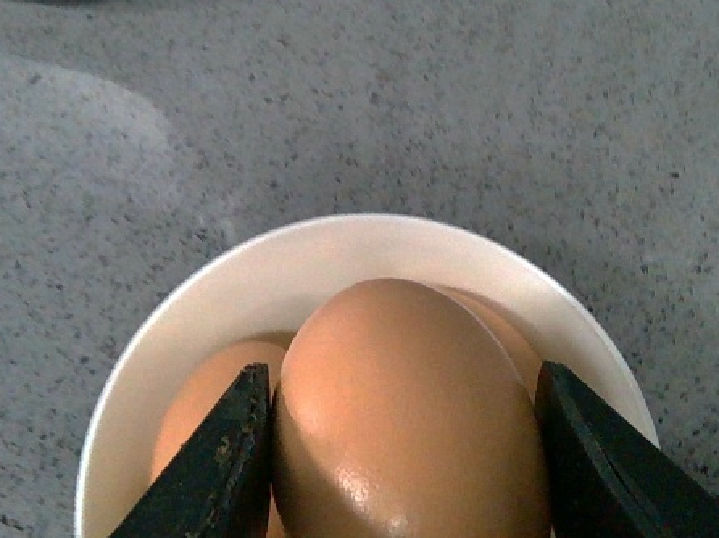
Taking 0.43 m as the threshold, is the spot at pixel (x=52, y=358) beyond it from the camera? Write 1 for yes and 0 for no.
0
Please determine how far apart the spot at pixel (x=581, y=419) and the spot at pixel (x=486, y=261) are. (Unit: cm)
~7 cm
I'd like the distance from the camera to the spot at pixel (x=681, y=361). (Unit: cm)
~18 cm
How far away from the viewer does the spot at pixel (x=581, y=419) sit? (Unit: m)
~0.08 m
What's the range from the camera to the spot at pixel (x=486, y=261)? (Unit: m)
~0.15 m
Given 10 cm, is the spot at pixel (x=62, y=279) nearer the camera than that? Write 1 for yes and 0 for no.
0
